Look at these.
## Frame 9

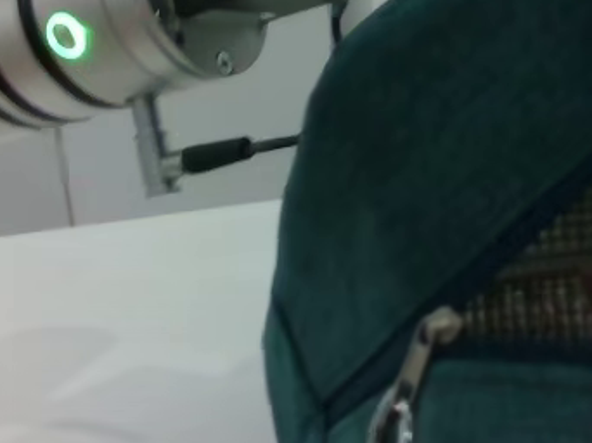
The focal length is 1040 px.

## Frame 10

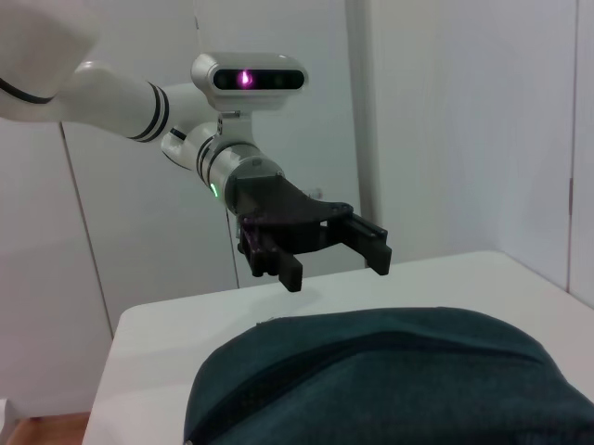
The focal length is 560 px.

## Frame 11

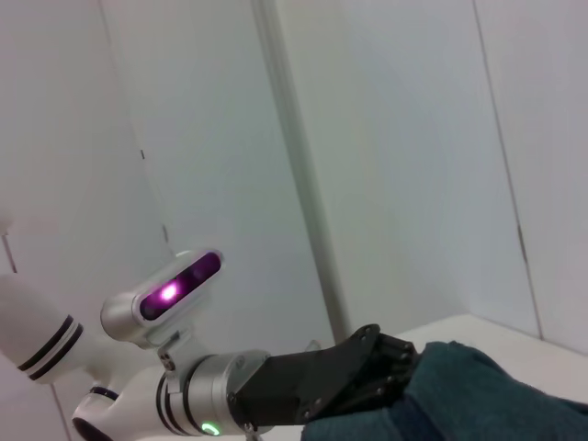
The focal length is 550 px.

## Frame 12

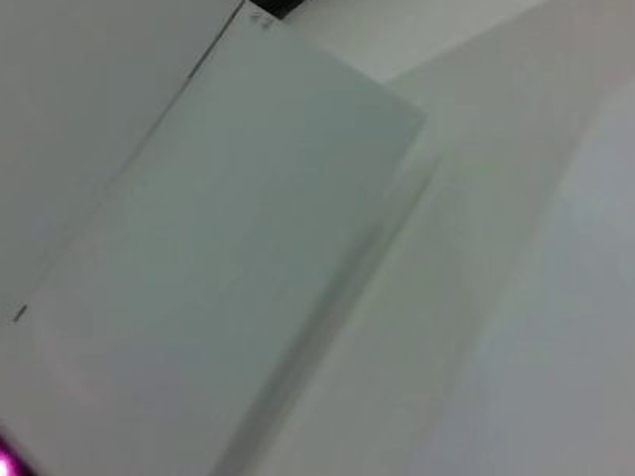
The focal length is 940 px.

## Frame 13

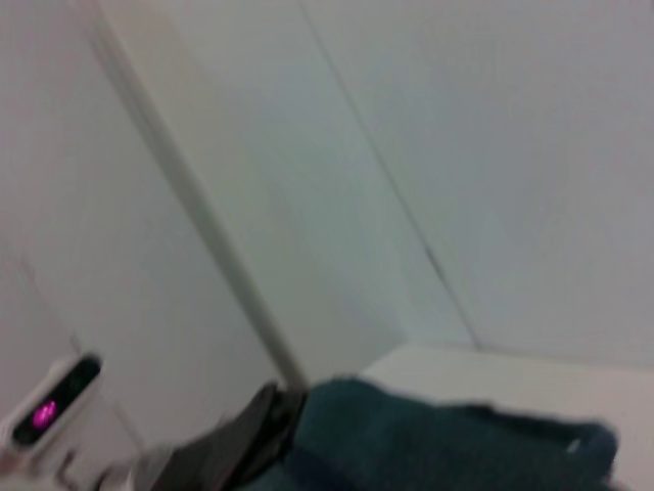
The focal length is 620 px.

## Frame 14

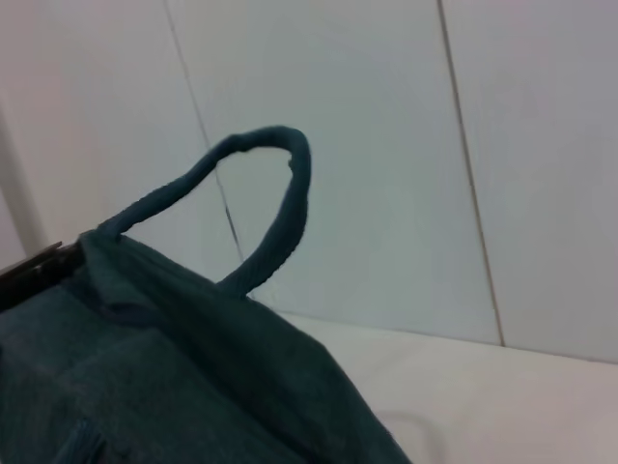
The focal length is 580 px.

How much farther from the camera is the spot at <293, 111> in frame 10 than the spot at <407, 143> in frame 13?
687mm
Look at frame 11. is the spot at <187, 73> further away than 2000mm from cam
nope
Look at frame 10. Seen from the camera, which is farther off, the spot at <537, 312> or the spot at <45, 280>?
the spot at <45, 280>
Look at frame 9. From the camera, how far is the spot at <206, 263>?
652mm
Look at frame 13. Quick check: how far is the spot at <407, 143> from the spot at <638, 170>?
265mm
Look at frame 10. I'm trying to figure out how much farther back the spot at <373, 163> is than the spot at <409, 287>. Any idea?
595mm
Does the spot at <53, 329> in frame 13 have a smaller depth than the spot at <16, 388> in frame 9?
nope
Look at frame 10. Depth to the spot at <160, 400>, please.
599mm
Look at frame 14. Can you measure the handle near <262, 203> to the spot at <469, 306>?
300mm
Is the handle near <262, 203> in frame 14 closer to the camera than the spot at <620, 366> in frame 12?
yep
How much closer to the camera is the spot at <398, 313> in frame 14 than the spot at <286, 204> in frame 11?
761mm
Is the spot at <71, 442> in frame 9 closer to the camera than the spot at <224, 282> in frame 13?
yep
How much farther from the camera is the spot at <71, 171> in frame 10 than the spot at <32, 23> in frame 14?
394mm
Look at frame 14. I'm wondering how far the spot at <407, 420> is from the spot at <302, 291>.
292mm
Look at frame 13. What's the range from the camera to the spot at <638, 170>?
483mm
